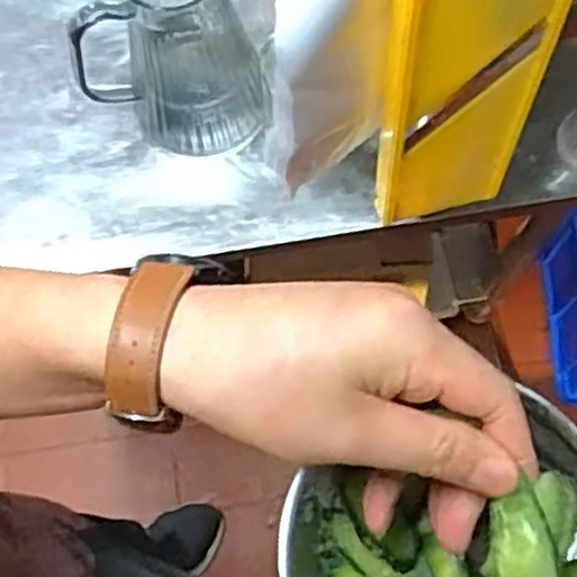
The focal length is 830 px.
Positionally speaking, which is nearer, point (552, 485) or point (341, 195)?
point (552, 485)

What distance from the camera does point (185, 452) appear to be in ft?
4.789

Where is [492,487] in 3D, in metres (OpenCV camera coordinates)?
(0.078, 0.076, 0.319)

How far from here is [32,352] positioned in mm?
321

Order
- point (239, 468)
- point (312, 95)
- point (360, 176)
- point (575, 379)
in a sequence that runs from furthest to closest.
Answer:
point (239, 468) → point (575, 379) → point (360, 176) → point (312, 95)

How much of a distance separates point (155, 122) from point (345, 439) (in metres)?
0.542

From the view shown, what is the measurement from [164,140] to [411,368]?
0.543 meters

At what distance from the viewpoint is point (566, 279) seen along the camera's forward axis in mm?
1346

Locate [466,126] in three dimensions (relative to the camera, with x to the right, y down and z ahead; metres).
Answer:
(0.123, -0.112, 0.561)

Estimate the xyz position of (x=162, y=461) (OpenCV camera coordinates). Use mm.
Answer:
(-216, 296, 1456)

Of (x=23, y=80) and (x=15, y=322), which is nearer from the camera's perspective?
(x=15, y=322)

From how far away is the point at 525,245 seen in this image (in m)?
1.146

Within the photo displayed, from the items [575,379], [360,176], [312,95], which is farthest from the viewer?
[575,379]

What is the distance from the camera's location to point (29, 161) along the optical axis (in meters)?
0.793

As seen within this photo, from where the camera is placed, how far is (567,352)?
1.346 meters

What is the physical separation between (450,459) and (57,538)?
296mm

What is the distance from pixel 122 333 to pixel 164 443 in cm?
119.1

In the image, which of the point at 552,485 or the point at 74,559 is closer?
the point at 552,485

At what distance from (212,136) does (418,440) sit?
530 mm

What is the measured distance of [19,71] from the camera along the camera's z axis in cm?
82.1

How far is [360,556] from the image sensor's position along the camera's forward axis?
14.67 inches

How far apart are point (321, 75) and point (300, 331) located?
0.676 feet

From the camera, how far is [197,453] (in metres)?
1.462
